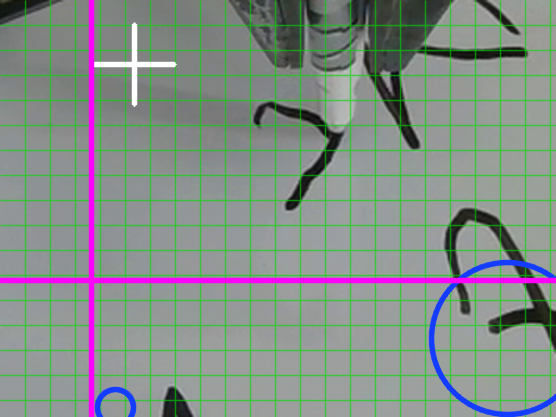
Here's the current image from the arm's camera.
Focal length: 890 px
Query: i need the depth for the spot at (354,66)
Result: 15.1 centimetres
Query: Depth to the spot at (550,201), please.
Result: 18.8 centimetres
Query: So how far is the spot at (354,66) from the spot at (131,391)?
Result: 7.6 centimetres
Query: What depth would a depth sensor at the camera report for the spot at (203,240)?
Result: 19.0 centimetres
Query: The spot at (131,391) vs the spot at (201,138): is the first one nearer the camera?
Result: Yes
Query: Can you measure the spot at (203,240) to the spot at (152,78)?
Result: 4.8 centimetres
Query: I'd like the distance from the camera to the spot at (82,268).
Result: 18.9 centimetres
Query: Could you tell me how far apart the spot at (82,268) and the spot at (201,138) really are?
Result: 4.0 centimetres
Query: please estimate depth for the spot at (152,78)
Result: 21.6 centimetres
